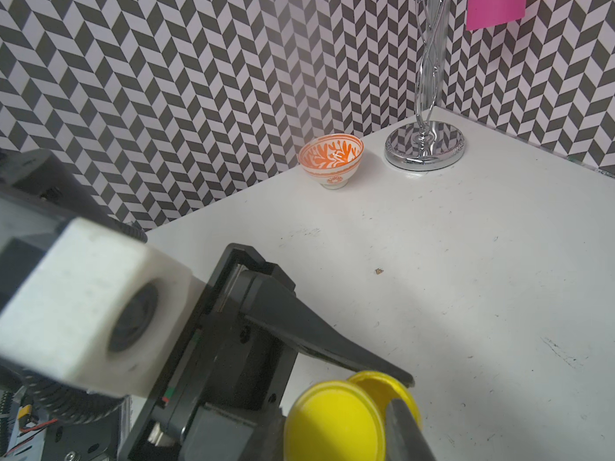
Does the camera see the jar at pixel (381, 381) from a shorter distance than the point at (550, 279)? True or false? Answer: true
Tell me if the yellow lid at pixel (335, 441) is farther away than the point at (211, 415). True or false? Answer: false
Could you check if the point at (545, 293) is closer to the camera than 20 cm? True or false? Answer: false
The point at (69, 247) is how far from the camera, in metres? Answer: Maybe 0.068 m.
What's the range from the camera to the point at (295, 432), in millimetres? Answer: About 92 mm from the camera.
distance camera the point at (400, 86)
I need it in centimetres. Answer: About 68.1 cm.
